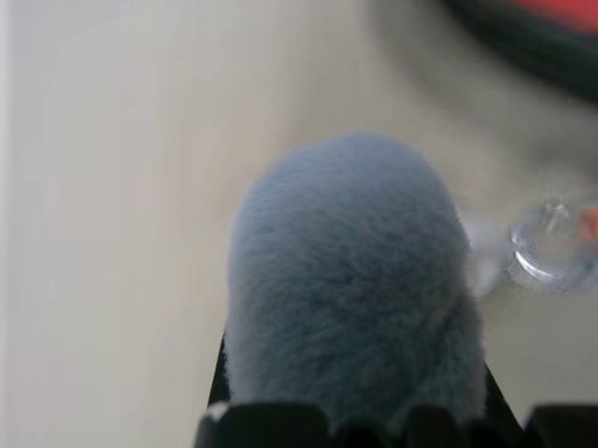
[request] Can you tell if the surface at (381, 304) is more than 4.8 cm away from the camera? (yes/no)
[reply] Yes
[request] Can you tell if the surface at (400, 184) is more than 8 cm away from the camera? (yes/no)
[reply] Yes
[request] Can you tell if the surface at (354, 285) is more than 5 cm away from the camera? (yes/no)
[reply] Yes
